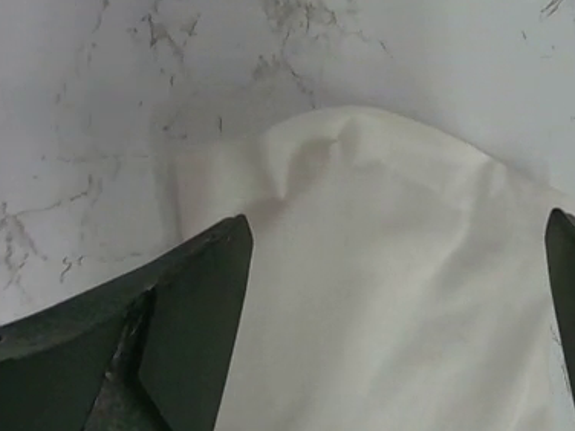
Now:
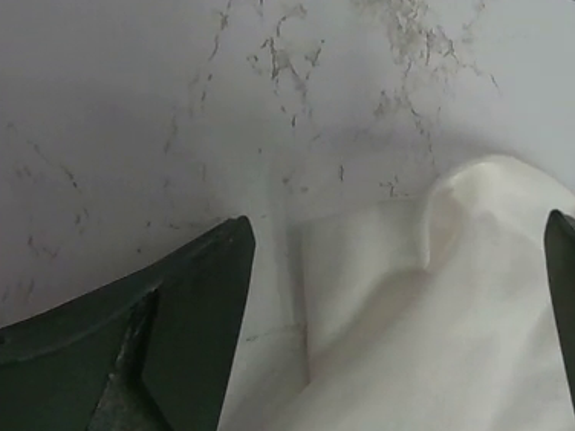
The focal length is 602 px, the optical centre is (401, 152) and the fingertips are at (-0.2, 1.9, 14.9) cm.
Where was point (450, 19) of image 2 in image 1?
out of view
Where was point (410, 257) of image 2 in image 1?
[288, 194]
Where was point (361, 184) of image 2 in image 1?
[240, 132]
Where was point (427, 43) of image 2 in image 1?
[307, 14]
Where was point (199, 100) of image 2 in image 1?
[85, 63]
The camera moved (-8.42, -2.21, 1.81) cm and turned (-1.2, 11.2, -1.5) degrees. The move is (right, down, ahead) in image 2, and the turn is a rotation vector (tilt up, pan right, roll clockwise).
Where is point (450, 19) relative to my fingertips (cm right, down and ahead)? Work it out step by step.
Match in image 1: out of view, so can't triangulate
Depth by eye ≈ 19.8 cm
Right of the camera = (x − centre x) × depth / focal length = (450 − 401) × 19.8 / 602 = 1.6 cm
Down from the camera = (y − centre y) × depth / focal length = (19 − 152) × 19.8 / 602 = -4.4 cm
From the fingertips = (right, down, depth) − fingertips = (1.6, -4.4, 19.8) − (-0.2, 1.9, 14.9) = (1.8, -6.3, 4.9) cm
Between the fingers? no
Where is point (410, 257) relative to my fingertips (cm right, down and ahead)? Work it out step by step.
Match in image 1: (288, 194)
Lens distortion: small
Without the rotation = (288, 194) rotated by (1.2, -11.2, 1.5) degrees = (159, 179)
Disparity in x = 159 − 410 = -251 px
Pixels from centre = 159 − 401 = -242 px
Depth = (focal length × move right − pixels from centre × move ahead) / disparity = (602 × (-8.42) − (-242) × 1.81) / (-251) = (-5068.84 − (-438.02)) / (-251) = -4630.82 / (-251) = 18.4 cm
Right of the camera = (x − centre x) × depth / focal length = (410 − 401) × 18.4 / 602 = 0.3 cm
Down from the camera = (y − centre y) × depth / focal length = (257 − 152) × 18.4 / 602 = 3.2 cm
From the fingertips = (right, down, depth) − fingertips = (0.3, 3.2, 18.4) − (-0.2, 1.9, 14.9) = (0.5, 1.3, 3.5) cm
Between the fingers? no
